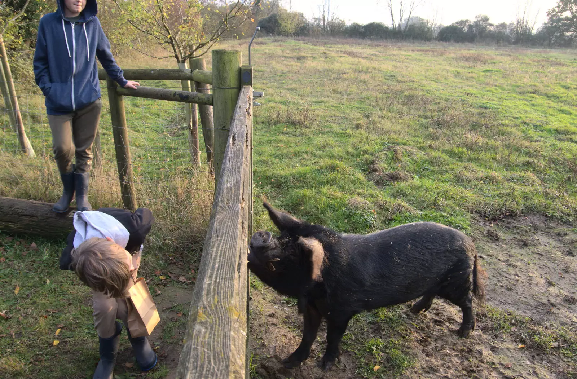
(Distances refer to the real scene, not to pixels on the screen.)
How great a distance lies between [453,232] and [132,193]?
12.7 feet

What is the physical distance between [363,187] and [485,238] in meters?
2.10

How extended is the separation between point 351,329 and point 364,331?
5.0 inches

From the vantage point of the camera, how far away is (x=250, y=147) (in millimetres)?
3156

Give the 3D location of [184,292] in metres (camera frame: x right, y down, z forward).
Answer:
(-1.14, 1.12, 3.84)

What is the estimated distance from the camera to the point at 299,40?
43.0m

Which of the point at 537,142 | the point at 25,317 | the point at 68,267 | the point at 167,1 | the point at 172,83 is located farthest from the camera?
the point at 172,83

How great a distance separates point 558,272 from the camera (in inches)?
180

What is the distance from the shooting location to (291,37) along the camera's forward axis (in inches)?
1817

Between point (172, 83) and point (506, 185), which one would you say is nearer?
point (506, 185)

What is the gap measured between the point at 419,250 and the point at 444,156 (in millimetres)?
5222

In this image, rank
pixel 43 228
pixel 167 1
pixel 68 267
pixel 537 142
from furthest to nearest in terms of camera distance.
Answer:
pixel 537 142 > pixel 167 1 > pixel 43 228 > pixel 68 267

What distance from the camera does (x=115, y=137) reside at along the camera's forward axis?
14.4ft

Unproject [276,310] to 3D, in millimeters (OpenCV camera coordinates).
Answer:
(-124, 1277, 3727)

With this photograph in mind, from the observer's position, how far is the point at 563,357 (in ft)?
11.0

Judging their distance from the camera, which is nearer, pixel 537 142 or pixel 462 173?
pixel 462 173

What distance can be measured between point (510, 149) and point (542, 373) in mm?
6468

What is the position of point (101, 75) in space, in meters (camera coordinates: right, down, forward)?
(-2.31, -1.41, 4.36)

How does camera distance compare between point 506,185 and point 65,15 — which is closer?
point 65,15

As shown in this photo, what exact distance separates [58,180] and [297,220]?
12.5 feet

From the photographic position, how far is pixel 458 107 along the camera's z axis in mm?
12406

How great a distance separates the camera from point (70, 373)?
2.86 m

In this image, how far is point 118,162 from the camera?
4.57 meters
